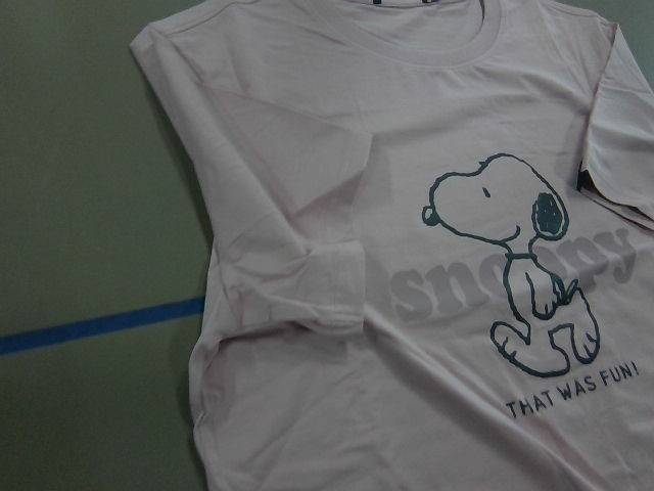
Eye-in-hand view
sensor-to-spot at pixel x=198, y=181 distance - 313 mm
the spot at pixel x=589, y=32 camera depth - 461 mm
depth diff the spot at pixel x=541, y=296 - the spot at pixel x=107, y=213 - 44 mm
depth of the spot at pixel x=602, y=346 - 335 mm
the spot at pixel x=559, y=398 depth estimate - 313 mm
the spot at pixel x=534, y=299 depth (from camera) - 335 mm
